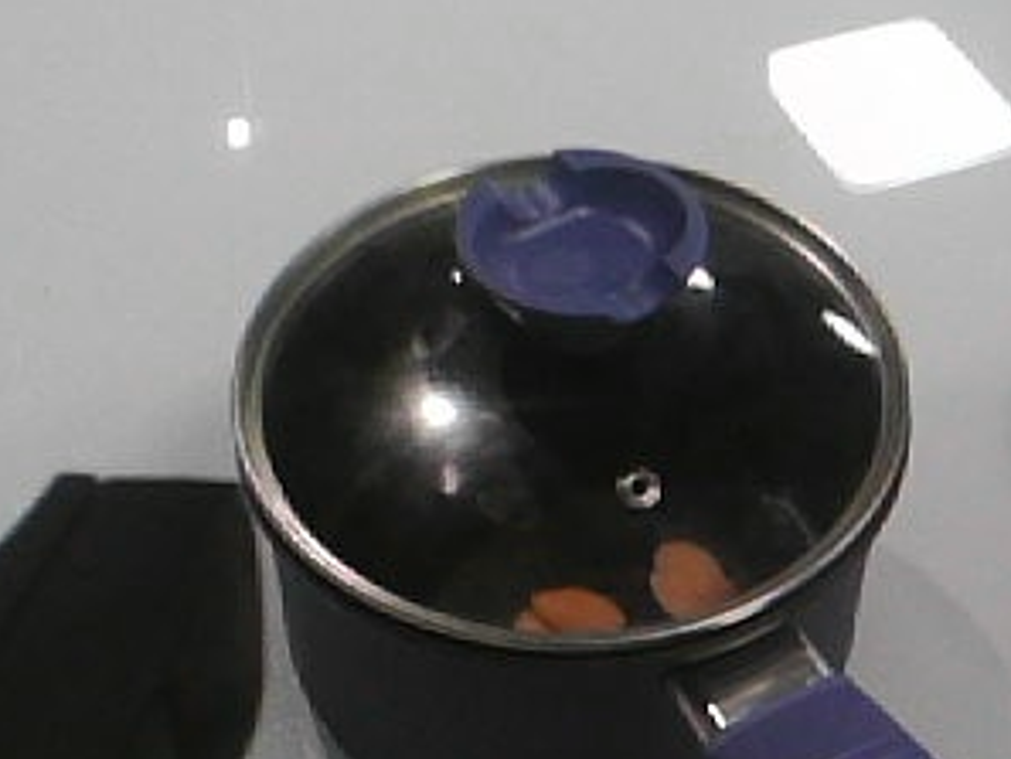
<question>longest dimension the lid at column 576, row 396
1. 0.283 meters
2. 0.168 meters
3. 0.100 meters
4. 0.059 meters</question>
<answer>2.</answer>
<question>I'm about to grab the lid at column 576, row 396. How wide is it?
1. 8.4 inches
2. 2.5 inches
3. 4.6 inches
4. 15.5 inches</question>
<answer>3.</answer>
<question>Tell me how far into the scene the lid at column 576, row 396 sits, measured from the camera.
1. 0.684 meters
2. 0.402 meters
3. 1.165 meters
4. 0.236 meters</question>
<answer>2.</answer>
